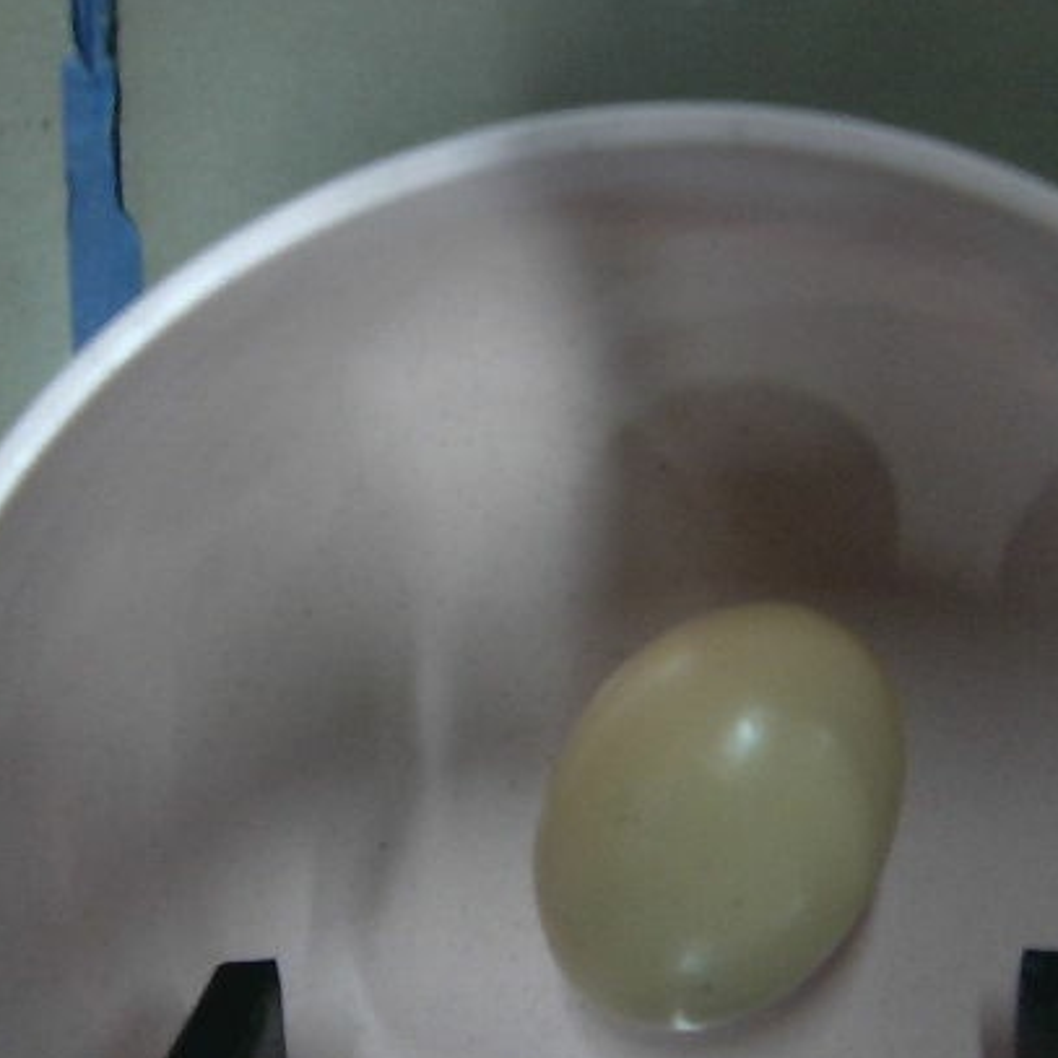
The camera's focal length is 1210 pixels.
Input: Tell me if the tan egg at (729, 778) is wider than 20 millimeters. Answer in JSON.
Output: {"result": true}
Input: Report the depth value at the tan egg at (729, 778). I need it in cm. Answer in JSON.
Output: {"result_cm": 14.6}
